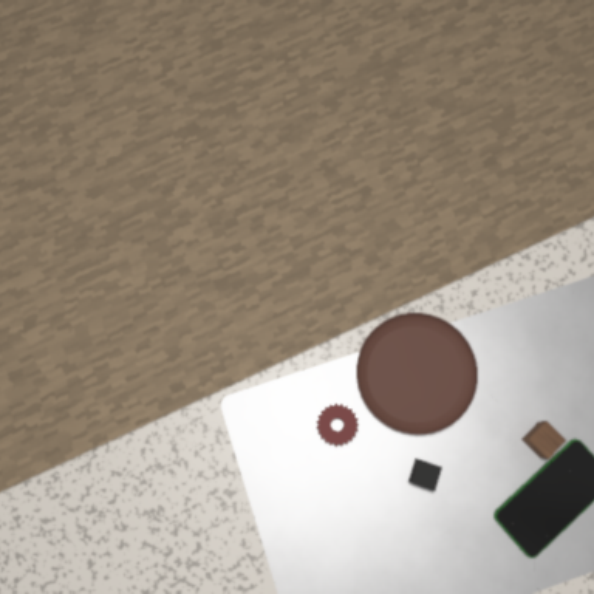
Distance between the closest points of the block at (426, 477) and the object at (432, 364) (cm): 2.7
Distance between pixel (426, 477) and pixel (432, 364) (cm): 13.6
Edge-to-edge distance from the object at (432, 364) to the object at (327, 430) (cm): 1.4
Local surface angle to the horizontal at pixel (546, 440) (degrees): 1
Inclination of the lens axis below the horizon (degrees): 78
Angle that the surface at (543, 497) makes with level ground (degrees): 0
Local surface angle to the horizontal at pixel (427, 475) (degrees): 0
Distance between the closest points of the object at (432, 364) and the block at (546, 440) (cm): 7.4
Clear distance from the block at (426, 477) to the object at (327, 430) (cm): 7.5
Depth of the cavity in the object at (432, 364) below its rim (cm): 1.4
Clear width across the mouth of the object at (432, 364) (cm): 14.5
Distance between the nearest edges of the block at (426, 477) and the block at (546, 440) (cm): 10.5
